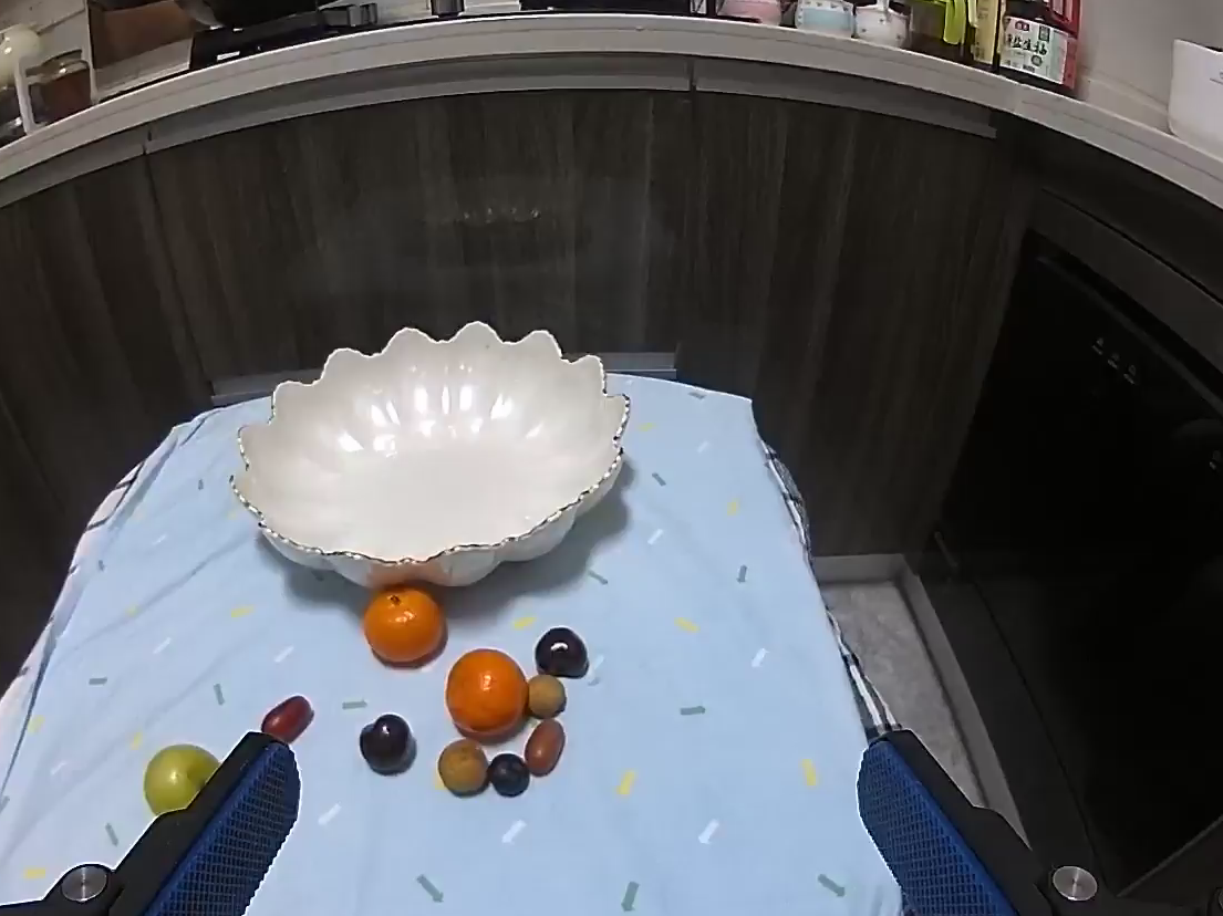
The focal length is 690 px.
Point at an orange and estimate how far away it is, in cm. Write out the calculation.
Pixel: (404, 623)
Opposite edges: (362, 626), (445, 626)
Apparent size = 445 − 362 = 83 px
True size ≈ 5.0 cm
Depth = focal length × true size / apparent size = 690 × 5.0 / 83 = 41.6 cm
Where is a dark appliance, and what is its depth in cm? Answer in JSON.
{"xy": [1111, 472], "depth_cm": 52.9}
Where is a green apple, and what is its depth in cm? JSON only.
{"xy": [177, 772], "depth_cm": 29.1}
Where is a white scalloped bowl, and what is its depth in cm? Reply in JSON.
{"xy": [429, 458], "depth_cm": 54.5}
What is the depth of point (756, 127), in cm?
59.0
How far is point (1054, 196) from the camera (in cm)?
53.8
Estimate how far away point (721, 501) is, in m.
0.493
